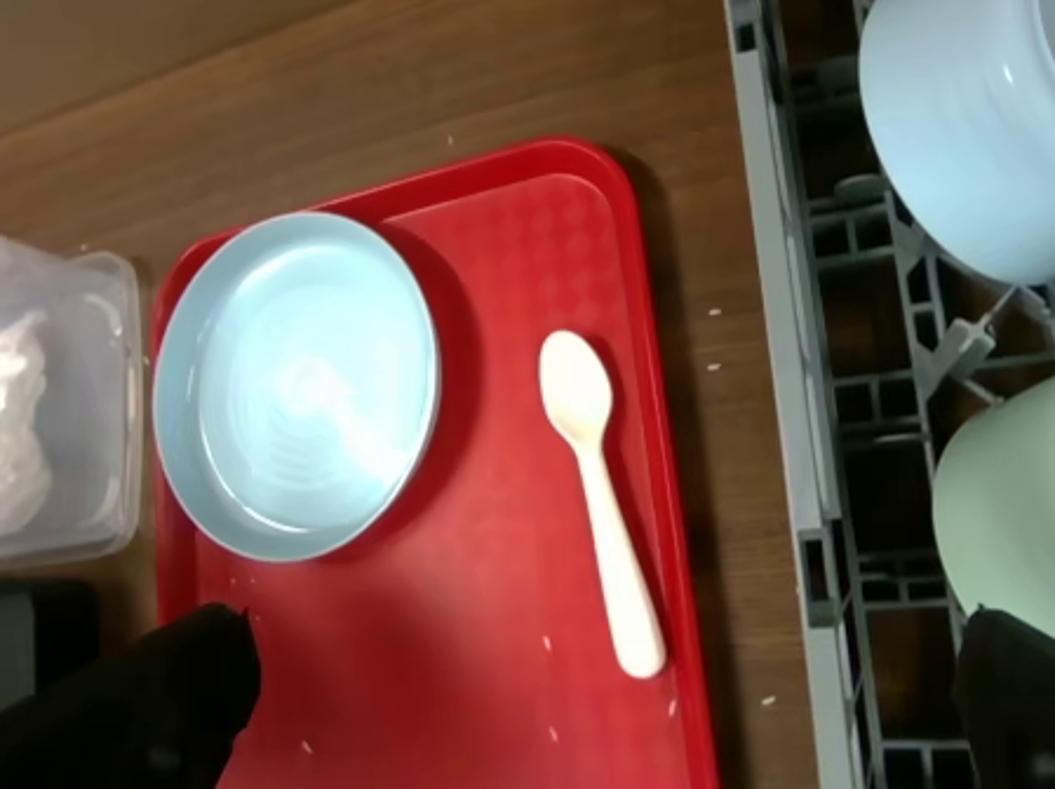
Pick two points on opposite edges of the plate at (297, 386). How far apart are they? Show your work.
Physical size ~ 18.4 cm
Edges: (296, 214), (296, 560)
Size in the image = 560 - 214 = 346 px
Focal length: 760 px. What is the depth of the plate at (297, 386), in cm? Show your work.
Distance = focal length * physical size / size in the image = 760 * 18.4 / 346 = 40.4 cm
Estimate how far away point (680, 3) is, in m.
0.379
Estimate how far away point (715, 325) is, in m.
0.351
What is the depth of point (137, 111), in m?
0.497
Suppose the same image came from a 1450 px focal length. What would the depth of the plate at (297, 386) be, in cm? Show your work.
Distance = focal length * physical size / size in the image = 1450 * 18.4 / 346 = 77.1 cm
